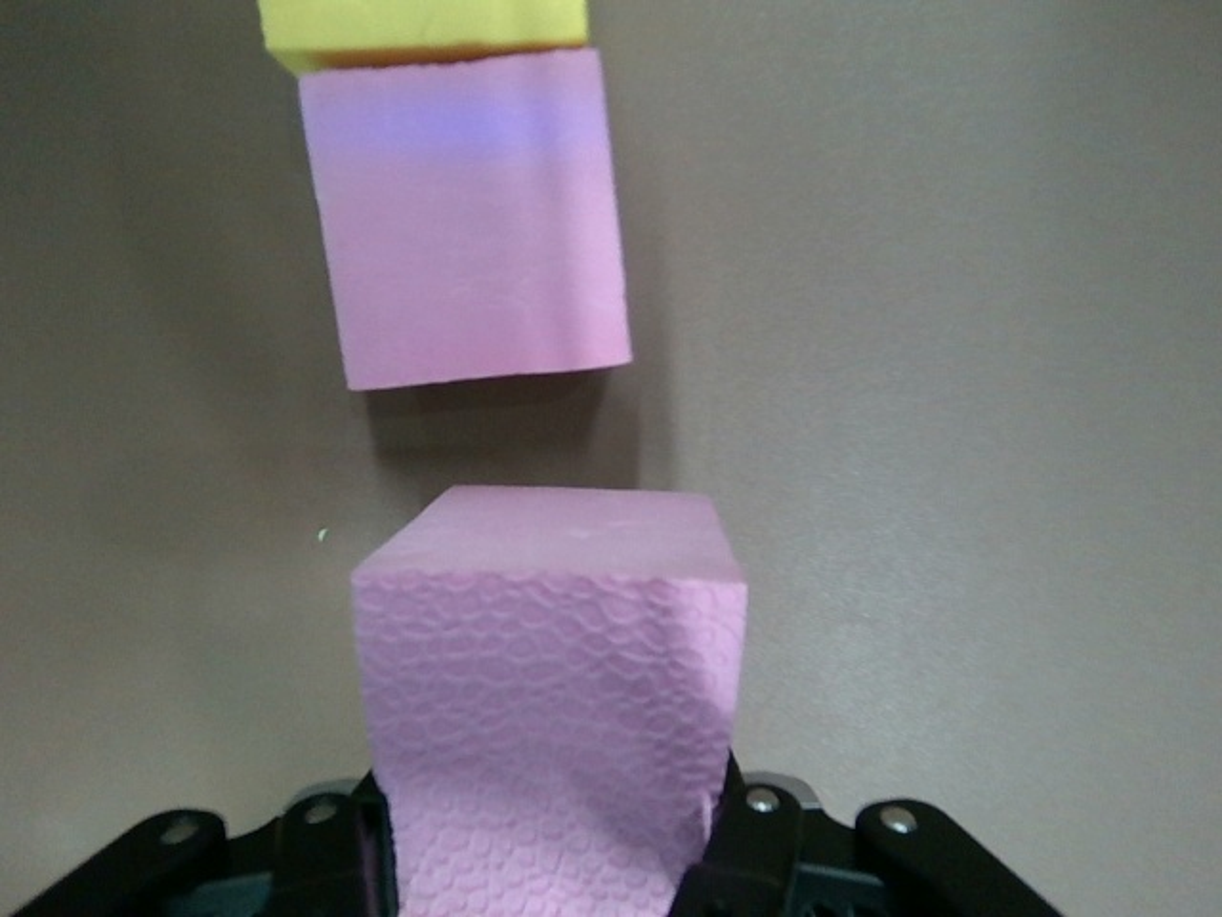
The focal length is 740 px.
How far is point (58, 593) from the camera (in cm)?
22.7
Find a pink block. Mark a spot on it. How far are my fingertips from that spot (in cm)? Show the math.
Where the fingertips would meet: at (566, 730), depth ≈ 16.4 cm
Pink block: at (464, 186), depth ≈ 14.7 cm
Forward = object depth - fingertip depth = 14.7 - 16.4 = -1.7 cm
Right of the fingertips ≈ -1.9 cm
Down from the fingertips ≈ -11.5 cm
Total distance = √(forward² + right² + down²) = √((-1.7)² + (-1.9)² + (-11.5)²) = 11.8 cm
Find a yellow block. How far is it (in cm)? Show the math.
Position in the image: (308, 33)
Opposite edges: (266, 37), (587, 37)
Apparent size = 587 - 266 = 321 px
Real size ≈ 6.2 cm
Distance = focal length · real size / apparent size = 740 · 6.2 / 321 = 14.3 cm
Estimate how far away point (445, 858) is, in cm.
11.7
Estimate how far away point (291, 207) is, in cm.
20.5
